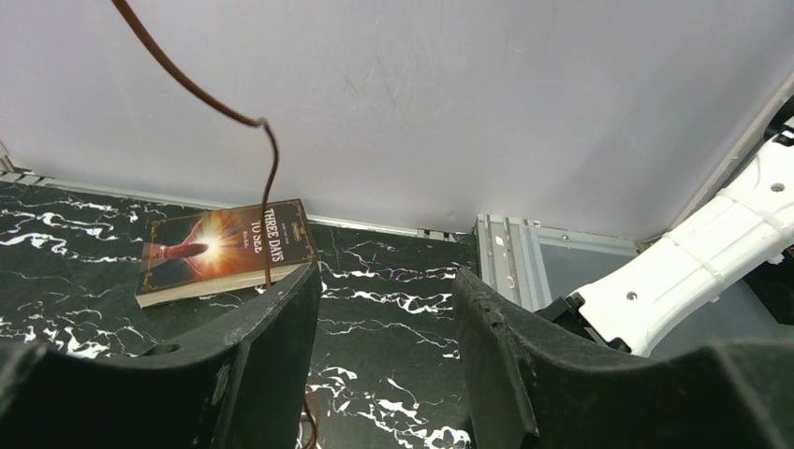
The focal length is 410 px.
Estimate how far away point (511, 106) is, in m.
0.49
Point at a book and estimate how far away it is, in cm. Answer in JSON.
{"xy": [202, 254], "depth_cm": 50.5}
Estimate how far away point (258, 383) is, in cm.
8.4
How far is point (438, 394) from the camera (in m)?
0.42
